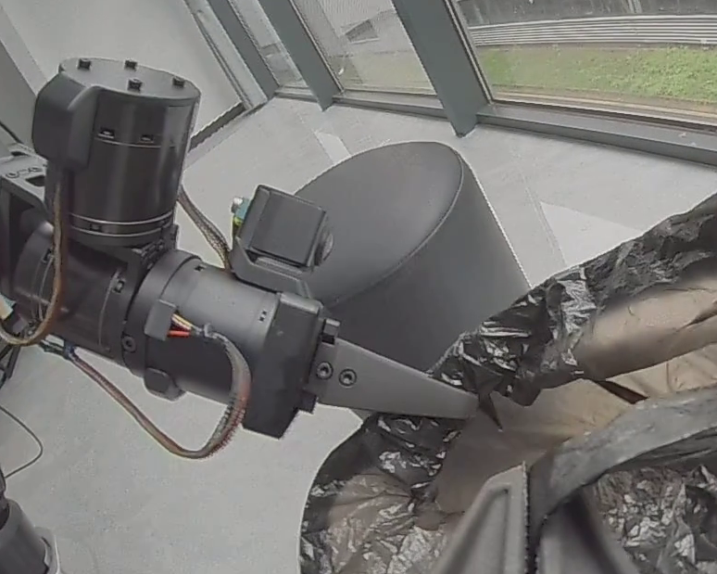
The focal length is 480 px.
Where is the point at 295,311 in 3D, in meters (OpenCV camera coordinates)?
(-0.025, 0.010, 0.200)

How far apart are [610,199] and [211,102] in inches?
148.58

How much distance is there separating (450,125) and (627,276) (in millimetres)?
1737

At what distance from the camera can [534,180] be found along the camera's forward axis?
1.215 metres

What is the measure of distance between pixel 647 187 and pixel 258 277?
102.5cm

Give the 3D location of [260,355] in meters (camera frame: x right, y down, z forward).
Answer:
(-0.040, 0.028, 0.203)

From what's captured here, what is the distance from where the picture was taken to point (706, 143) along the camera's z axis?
859mm

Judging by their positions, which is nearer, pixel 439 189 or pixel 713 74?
pixel 439 189

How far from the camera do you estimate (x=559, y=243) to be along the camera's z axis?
993 mm

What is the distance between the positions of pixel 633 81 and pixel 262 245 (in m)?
1.154

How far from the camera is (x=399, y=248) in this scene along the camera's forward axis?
18.84 inches

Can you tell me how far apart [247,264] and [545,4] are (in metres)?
1.211

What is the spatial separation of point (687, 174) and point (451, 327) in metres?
0.790

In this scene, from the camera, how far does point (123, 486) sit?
1291 mm

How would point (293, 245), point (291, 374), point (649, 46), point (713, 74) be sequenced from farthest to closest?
point (649, 46) > point (713, 74) > point (293, 245) > point (291, 374)

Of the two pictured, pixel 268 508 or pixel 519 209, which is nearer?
pixel 268 508

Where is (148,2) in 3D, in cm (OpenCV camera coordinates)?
(-181.4, -213.7, 348.9)

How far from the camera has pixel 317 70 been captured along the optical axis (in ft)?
8.823

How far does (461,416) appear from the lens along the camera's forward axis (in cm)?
19.8

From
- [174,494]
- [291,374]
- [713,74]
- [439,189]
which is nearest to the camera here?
[291,374]

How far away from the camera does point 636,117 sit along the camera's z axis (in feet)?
3.480

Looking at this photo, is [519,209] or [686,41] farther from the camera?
[519,209]

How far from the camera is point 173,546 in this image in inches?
40.72
